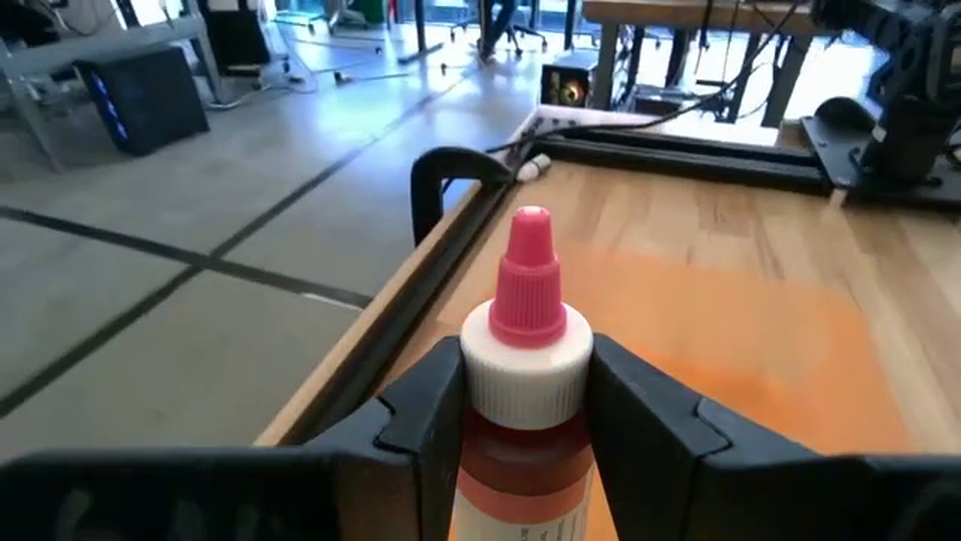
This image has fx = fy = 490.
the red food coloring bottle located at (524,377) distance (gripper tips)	2.1 cm
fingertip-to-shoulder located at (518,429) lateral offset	0.3 cm to the left
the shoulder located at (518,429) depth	9.4 cm
